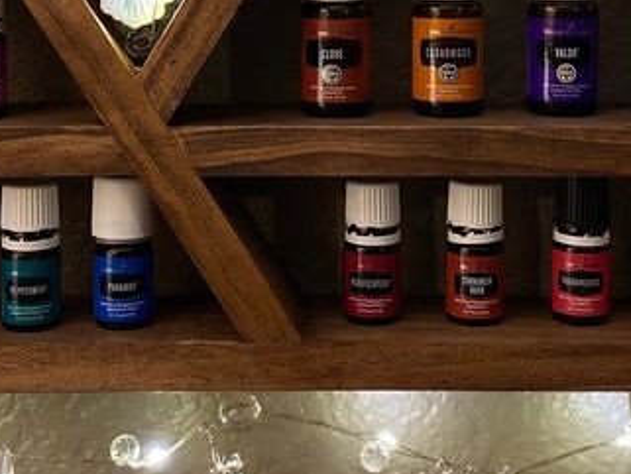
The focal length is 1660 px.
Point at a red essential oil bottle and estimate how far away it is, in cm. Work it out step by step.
Position in the image: (372, 252)
Edge pixels: (372, 179), (372, 325)
Apparent span = 325 - 179 = 146 px
True span ≈ 5.9 cm
Distance from the camera = focal length * true span / apparent span = 1660 * 5.9 / 146 = 67.1 cm
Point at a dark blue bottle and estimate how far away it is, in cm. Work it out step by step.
Position in the image: (120, 254)
Edge pixels: (118, 179), (124, 325)
Apparent span = sqrt((124 - 118)^2 + (325 - 179)^2) = 146 px
True span ≈ 5.9 cm
Distance from the camera = focal length * true span / apparent span = 1660 * 5.9 / 146 = 67.1 cm
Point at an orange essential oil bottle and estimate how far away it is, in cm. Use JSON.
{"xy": [447, 34], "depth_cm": 65.7}
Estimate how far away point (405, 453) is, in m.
0.71
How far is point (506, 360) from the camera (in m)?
0.65
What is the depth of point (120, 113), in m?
0.64
